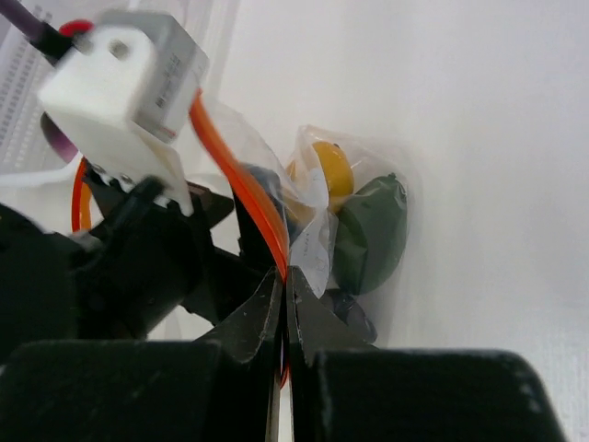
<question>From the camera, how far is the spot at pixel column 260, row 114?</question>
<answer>0.409 m</answer>
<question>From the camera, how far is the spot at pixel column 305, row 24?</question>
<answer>0.422 m</answer>
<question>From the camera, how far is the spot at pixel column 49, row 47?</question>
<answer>0.128 m</answer>
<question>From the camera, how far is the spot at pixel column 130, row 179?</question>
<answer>0.163 m</answer>
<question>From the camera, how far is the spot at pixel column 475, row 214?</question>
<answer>0.286 m</answer>
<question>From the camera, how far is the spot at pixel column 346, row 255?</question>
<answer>0.259 m</answer>
